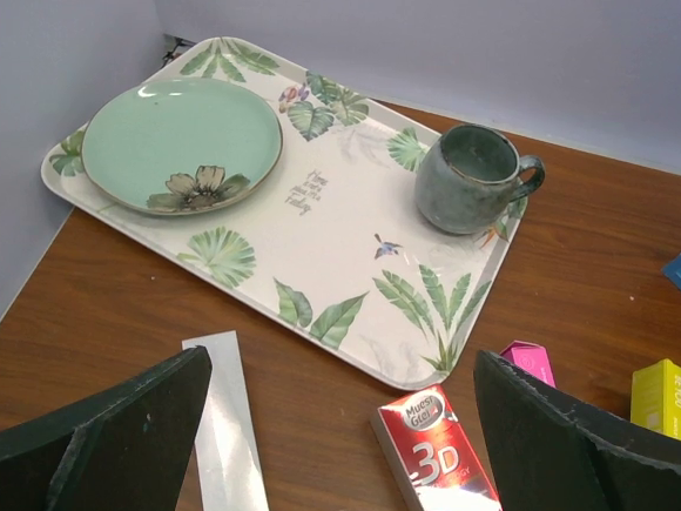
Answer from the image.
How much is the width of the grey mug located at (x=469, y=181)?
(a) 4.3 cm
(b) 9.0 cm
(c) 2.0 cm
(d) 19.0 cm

b

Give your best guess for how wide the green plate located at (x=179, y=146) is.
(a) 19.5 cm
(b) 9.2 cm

a

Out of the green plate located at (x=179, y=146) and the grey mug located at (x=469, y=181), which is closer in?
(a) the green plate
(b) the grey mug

b

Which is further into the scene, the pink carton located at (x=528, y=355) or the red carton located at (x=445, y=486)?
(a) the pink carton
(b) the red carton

a

